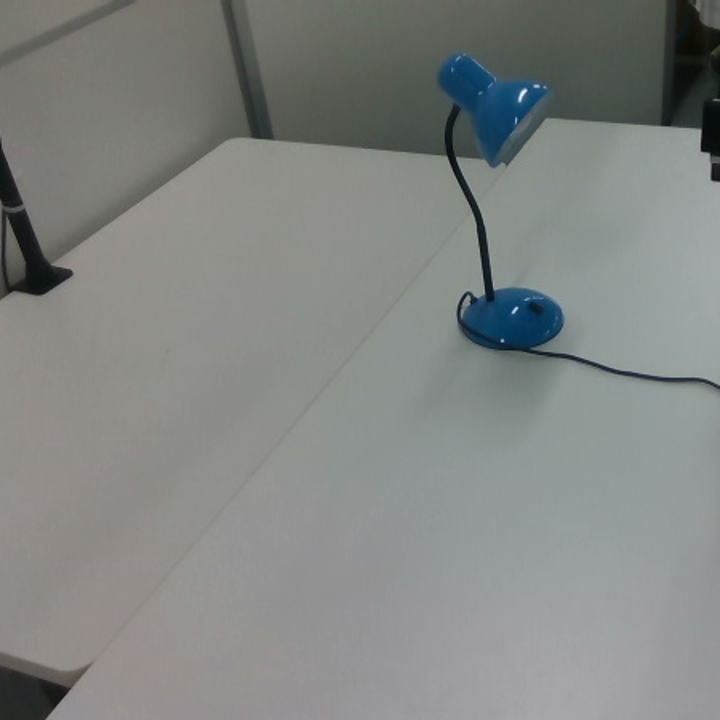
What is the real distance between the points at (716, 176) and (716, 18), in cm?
17.3
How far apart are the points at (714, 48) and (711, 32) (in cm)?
2.1
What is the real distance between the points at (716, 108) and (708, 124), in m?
0.020
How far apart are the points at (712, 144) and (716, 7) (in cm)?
14.2
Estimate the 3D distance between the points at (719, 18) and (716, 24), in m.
0.008
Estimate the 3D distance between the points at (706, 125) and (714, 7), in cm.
12.0
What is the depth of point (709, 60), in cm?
105.4
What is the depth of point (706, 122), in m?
1.052
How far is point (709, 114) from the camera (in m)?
1.046
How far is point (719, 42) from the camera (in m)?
1.028
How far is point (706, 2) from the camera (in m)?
1.010
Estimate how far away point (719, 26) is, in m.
1.010
